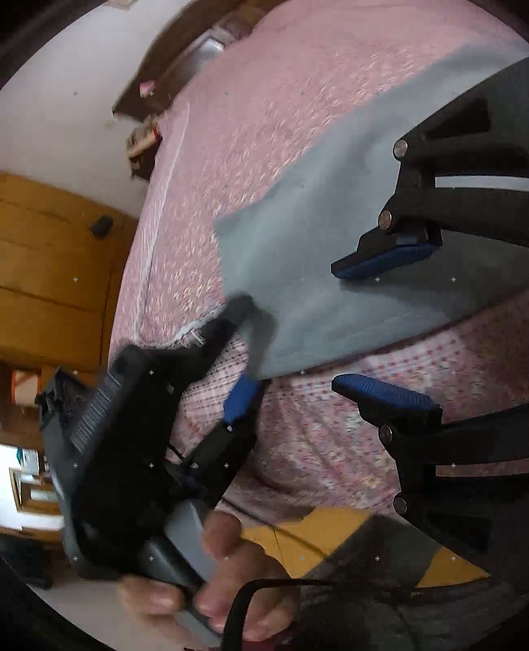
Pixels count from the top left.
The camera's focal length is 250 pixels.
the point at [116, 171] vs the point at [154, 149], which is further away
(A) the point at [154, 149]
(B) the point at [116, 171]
B
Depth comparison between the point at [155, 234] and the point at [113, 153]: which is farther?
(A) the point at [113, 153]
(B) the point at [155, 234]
A
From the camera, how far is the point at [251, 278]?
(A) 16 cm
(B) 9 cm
A
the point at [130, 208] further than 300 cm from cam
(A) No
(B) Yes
A
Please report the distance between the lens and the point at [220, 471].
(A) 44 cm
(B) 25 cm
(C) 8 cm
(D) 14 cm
D
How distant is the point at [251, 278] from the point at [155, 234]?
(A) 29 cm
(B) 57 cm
A
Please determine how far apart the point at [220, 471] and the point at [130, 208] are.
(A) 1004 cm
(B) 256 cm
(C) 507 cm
B
